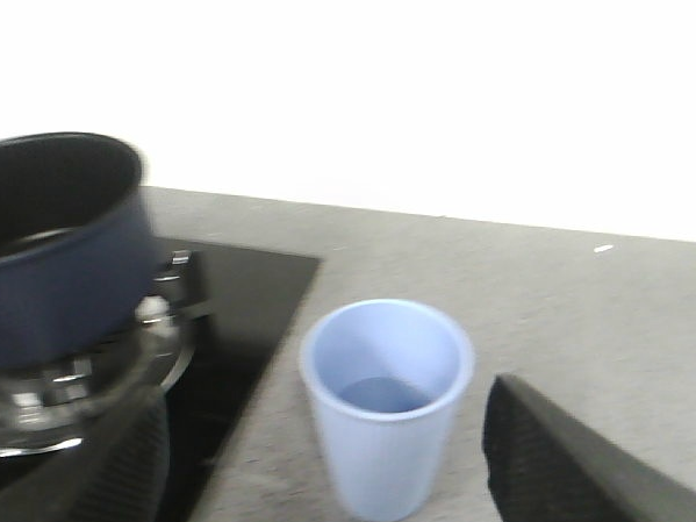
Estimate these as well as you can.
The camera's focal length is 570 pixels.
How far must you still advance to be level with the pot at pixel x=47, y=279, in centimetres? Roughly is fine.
20
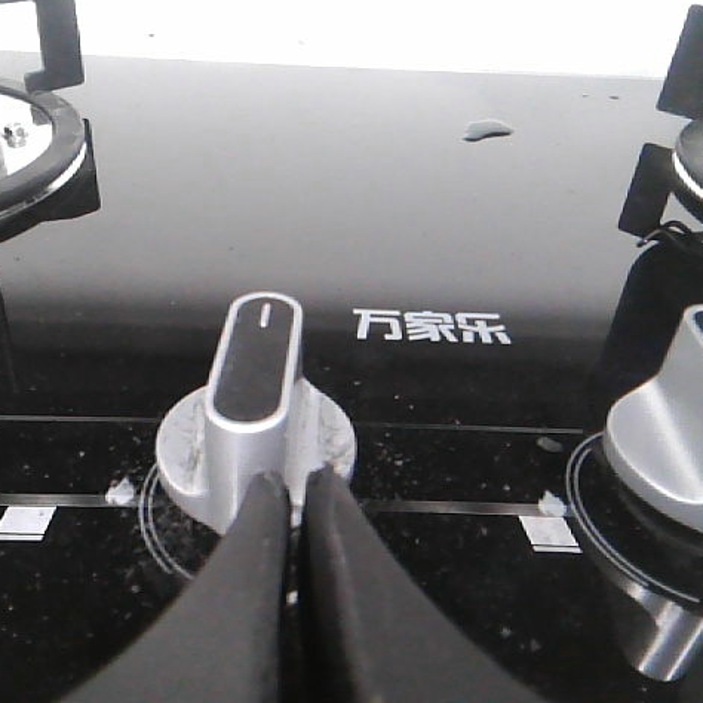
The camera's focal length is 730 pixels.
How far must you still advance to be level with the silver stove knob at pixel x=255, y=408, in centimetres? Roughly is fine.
2
